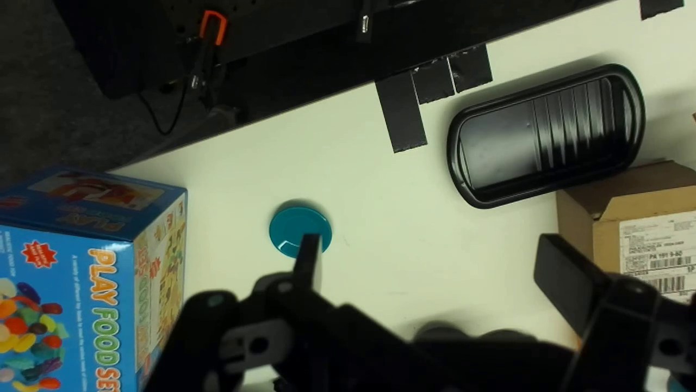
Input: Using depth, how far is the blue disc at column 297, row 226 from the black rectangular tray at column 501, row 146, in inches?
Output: Approximately 12.8 inches.
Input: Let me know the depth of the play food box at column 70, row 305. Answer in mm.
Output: The play food box at column 70, row 305 sits about 516 millimetres away.
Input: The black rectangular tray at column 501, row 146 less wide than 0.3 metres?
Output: Yep
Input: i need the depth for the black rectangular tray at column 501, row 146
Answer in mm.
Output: About 564 millimetres.
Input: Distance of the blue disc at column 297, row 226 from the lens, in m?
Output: Its depth is about 0.625 metres.
